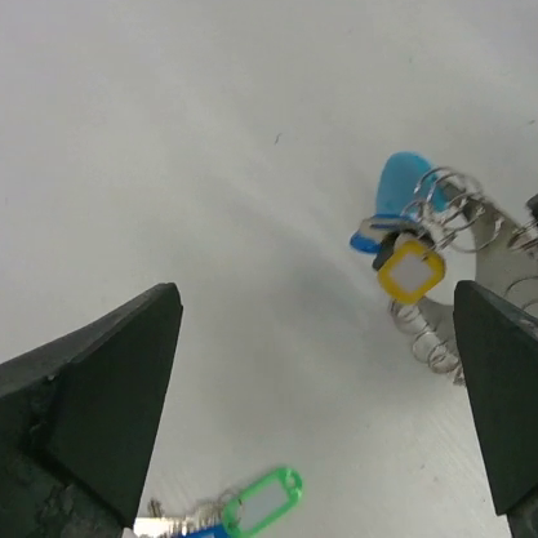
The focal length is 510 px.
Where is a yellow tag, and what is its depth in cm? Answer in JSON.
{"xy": [413, 270], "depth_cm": 21.7}
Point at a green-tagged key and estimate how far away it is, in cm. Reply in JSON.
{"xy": [276, 493], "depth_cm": 28.6}
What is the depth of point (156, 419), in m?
0.128
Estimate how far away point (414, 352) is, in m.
0.318
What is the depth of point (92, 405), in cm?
9.3
